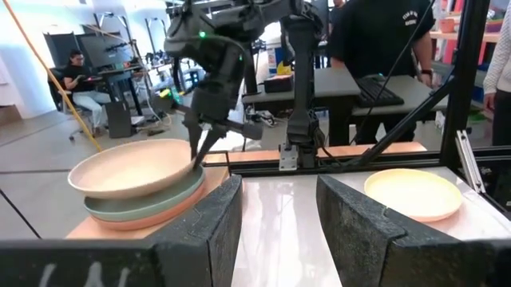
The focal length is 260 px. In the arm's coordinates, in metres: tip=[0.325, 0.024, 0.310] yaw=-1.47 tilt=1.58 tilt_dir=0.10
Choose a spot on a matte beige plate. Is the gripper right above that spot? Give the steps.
Matte beige plate: pixel (131, 166)
Where the gripper would land: below the picture
Offset right in the picture ~ -0.261 m
Offset up in the picture ~ 0.336 m
Picture right, in the arm's axes = (cos(yaw), sin(yaw)) = (cos(-1.47), sin(-1.47)) = (0.101, -0.995)
Picture up, in the arm's axes = (-sin(yaw), cos(yaw)) = (0.995, 0.101)
Move = offset right * picture right + offset up * picture up = -0.261 * (0.101, -0.995) + 0.336 * (0.995, 0.101) = (0.308, 0.294) m
New position = tip + move = (0.325, 0.024) + (0.308, 0.294) = (0.633, 0.318) m
Distance to move = sqrt(0.308**2 + 0.294**2) = 0.426 m
Lined up (within 0.02 m)? 0.426 >= 0.02, so no
